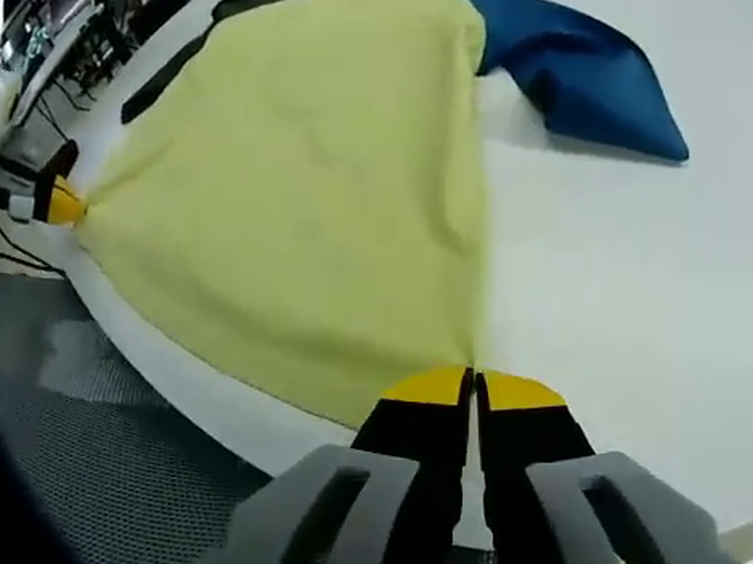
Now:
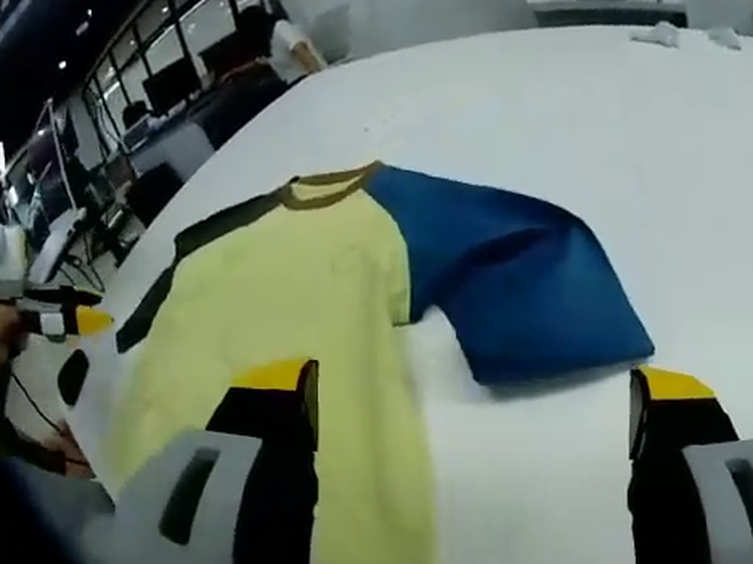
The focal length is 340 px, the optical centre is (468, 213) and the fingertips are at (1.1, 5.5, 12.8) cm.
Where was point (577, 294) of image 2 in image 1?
[633, 90]
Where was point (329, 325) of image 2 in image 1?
[402, 68]
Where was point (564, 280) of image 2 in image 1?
[622, 80]
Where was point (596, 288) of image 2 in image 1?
[647, 93]
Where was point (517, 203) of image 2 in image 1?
[583, 19]
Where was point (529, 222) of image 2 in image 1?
[593, 34]
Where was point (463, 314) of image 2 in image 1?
[532, 77]
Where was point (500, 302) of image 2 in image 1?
[567, 77]
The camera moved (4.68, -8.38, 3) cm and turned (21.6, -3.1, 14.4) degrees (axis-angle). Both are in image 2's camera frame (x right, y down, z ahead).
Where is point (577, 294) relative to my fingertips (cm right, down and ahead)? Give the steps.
Same point in image 1: (633, 90)
Lens distortion: too large to triangulate
Estimated depth ≈ 19.7 cm
Right of the camera ≈ 6.7 cm
Down from the camera ≈ 5.0 cm
From the fingertips = (right, down, depth) - fingertips = (6.7, 5.0, 19.7) - (1.1, 5.5, 12.8) = (5.6, -0.5, 6.9) cm
Would the fingertips close on that exact spot? no
